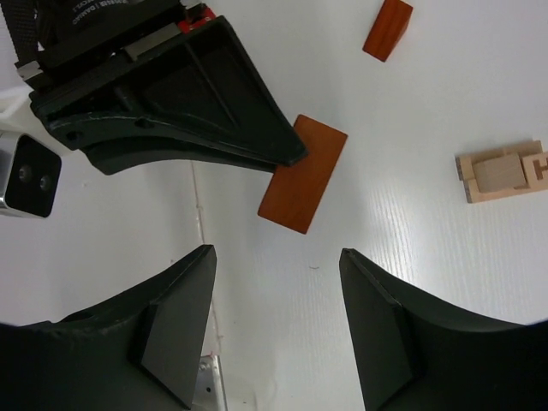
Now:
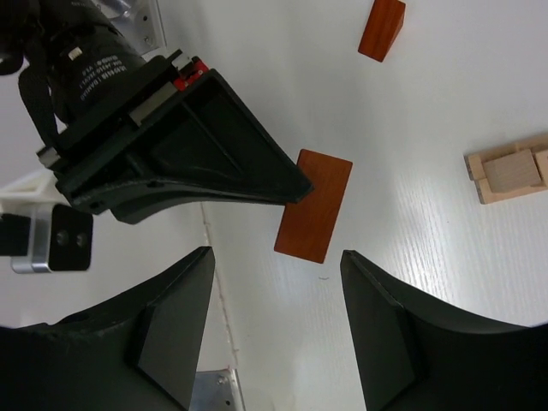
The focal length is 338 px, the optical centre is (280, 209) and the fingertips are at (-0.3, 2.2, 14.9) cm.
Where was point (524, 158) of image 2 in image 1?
[511, 161]
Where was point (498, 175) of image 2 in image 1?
[487, 176]
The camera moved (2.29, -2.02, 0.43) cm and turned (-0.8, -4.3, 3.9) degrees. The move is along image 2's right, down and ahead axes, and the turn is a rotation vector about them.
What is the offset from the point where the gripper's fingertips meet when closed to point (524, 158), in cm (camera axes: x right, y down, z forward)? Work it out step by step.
In image 1: (511, 161)
Lens distortion: small
Corrected for the turn = (511, 161) rotated by (0.8, 4.3, -3.9) degrees = (547, 136)
Shift in x = 547 - 524 = 23 px
Pixels from centre = 547 - 280 = 267 px
Depth = (focal length × move right - pixels from centre × move ahead) / shift = (338 × 2.29 - 267 × 0.43) / 23 = (774.02 - 114.81) / 23 = 659.21 / 23 = 28.7 cm
Right of the camera ≈ 21.0 cm
Down from the camera ≈ -4.4 cm
From the fingertips = (right, down, depth) - fingertips = (21.0, -4.4, 28.7) - (-0.3, 2.2, 14.9) = (21.3, -6.6, 13.8) cm
Between the fingers? no
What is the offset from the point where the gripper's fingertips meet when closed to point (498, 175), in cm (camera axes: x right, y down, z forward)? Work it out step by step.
In image 1: (487, 176)
Lens distortion: small
Corrected for the turn = (487, 176) rotated by (0.8, 4.3, -3.9) degrees = (521, 154)
Shift in x = 521 - 498 = 23 px
Pixels from centre = 521 - 280 = 241 px
Depth = (focal length × move right - pixels from centre × move ahead) / shift = (338 × 2.29 - 241 × 0.43) / 23 = (774.02 - 103.63) / 23 = 670.39 / 23 = 29.1 cm
Right of the camera ≈ 19.1 cm
Down from the camera ≈ -2.9 cm
From the fingertips = (right, down, depth) - fingertips = (19.1, -2.9, 29.1) - (-0.3, 2.2, 14.9) = (19.4, -5.1, 14.2) cm
Between the fingers? no
